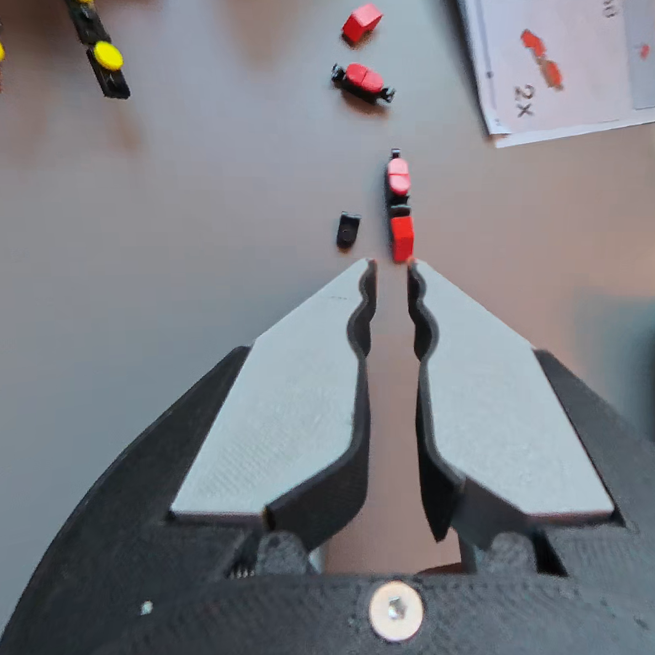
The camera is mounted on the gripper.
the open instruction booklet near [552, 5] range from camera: 184 mm.
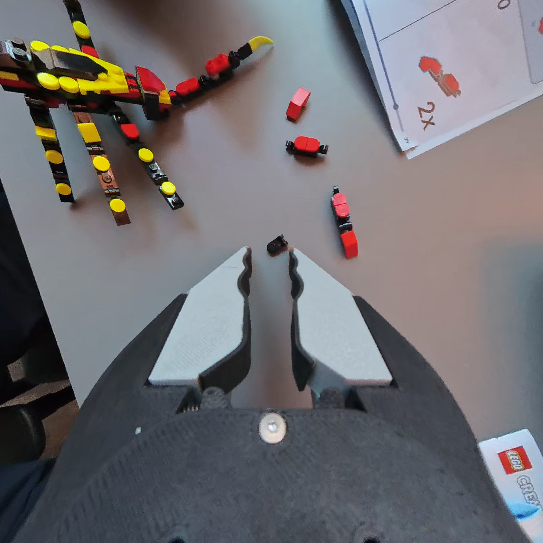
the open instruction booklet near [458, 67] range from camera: 135 mm.
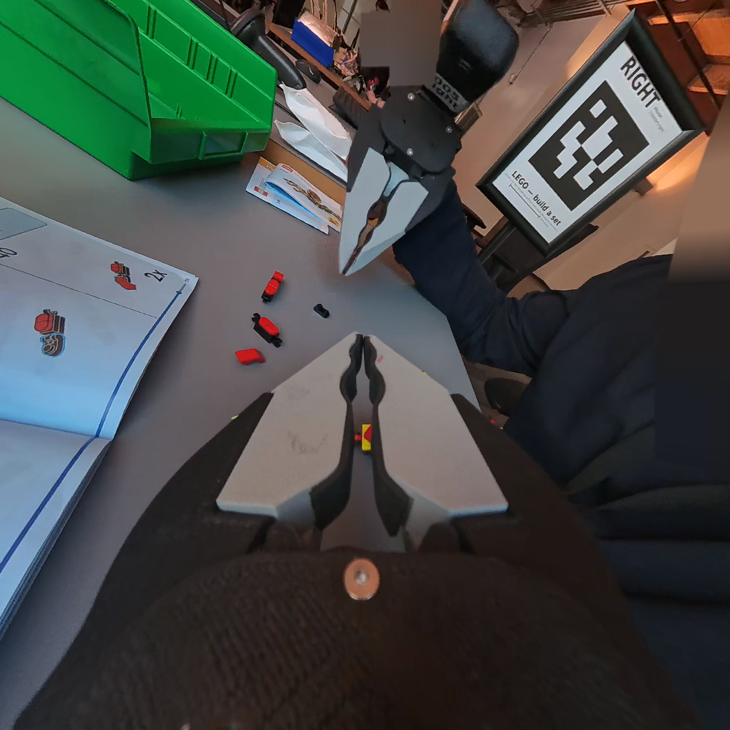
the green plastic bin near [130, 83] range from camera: 199 mm.
